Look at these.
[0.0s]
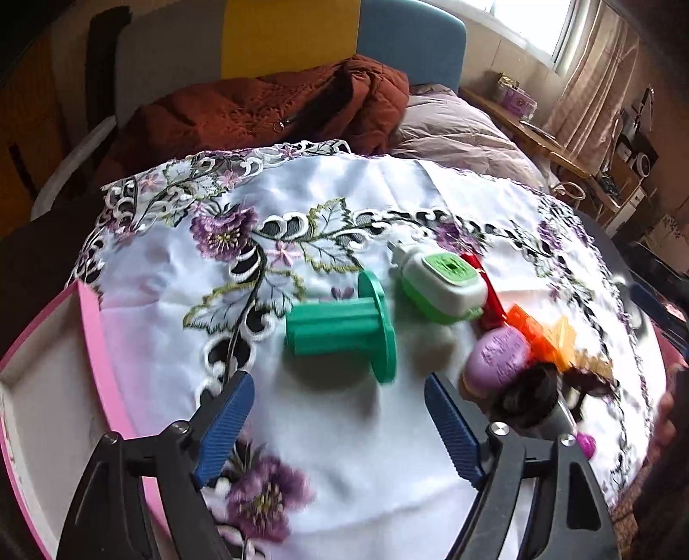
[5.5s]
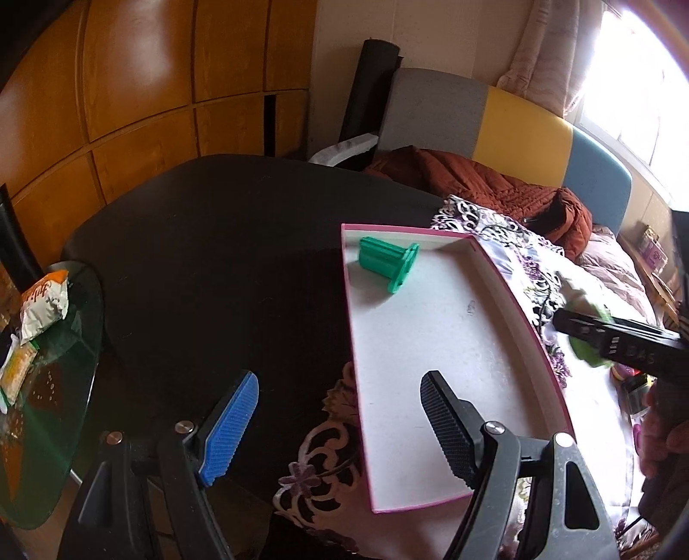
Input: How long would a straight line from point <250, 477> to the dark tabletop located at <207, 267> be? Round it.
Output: about 24 centimetres
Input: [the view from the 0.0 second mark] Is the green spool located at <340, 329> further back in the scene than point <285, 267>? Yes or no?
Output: no
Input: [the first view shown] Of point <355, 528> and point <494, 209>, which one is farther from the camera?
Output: point <494, 209>
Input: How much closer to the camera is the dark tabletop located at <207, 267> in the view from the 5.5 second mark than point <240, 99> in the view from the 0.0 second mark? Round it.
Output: 14 centimetres
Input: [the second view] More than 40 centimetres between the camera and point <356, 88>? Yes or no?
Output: yes
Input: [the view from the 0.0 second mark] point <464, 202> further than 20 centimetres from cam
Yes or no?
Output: yes
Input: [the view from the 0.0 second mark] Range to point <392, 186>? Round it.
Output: about 28 centimetres
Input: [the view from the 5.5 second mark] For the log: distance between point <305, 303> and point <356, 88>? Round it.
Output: about 112 centimetres
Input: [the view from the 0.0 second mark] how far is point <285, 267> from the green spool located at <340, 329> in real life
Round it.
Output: about 8 centimetres
